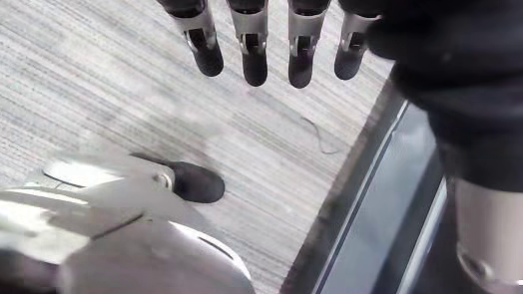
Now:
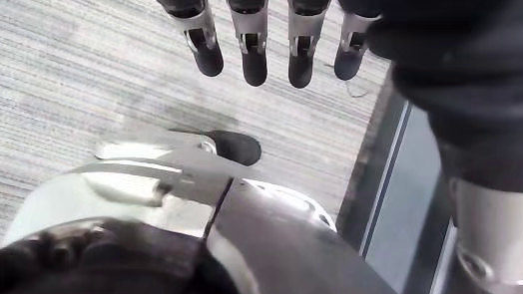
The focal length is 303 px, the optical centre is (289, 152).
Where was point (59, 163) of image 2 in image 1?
[9, 169]
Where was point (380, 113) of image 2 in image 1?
[347, 172]
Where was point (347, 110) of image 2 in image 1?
[316, 164]
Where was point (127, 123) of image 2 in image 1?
[92, 139]
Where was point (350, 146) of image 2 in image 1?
[314, 199]
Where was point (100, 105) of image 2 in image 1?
[68, 116]
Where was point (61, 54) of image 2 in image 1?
[40, 60]
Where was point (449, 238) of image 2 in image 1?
out of view
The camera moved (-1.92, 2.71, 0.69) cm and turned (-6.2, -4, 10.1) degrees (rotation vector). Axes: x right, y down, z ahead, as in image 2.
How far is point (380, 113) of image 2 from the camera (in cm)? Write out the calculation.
Same point in image 1: (347, 172)
Lens distortion: small
Corrected for the turn = (347, 172) rotated by (6.2, 4, -10.1) degrees = (369, 127)
Parallax in y = 127 - 113 = 14 px
Pixels from centre = 127 - 152 = -25 px
Depth = (focal length × move down - pixels from centre × move ahead) / parallax = (303 × 2.71 - (-25) × 0.69) / 14 = (821.13 - (-17.25)) / 14 = 838.38 / 14 = 59.9 cm
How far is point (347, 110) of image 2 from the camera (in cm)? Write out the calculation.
Same point in image 1: (316, 164)
Lens distortion: small
Corrected for the turn = (316, 164) rotated by (6.2, 4, -10.1) degrees = (336, 124)
Parallax in y = 124 - 110 = 14 px
Pixels from centre = 124 - 152 = -28 px
Depth = (focal length × move down - pixels from centre × move ahead) / parallax = (303 × 2.71 - (-28) × 0.69) / 14 = (821.13 - (-19.32)) / 14 = 840.45 / 14 = 60.0 cm
